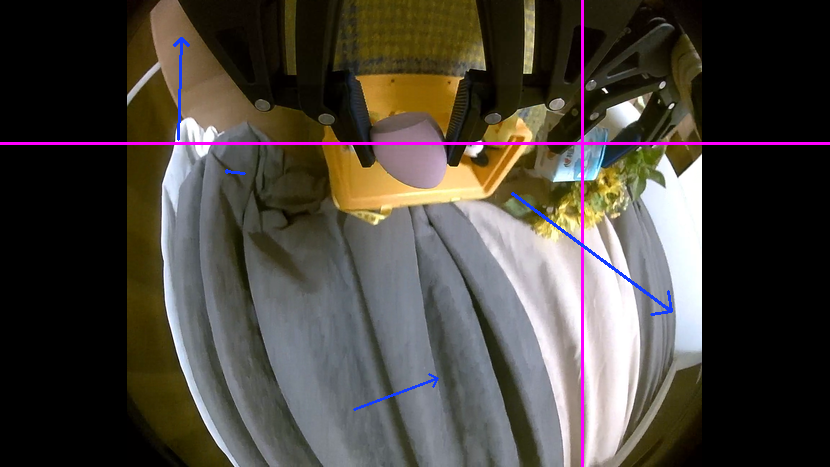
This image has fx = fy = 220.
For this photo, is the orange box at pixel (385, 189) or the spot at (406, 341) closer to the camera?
the spot at (406, 341)
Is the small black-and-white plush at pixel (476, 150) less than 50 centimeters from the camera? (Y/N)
Y
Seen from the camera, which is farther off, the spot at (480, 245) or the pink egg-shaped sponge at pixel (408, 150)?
the spot at (480, 245)
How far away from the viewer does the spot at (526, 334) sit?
about 37.4 centimeters
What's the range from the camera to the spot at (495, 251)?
about 54.7 centimeters
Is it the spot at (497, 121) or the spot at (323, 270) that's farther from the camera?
the spot at (323, 270)
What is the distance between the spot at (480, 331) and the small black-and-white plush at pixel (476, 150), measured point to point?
about 33.2 centimeters
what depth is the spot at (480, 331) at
about 36.8 centimeters
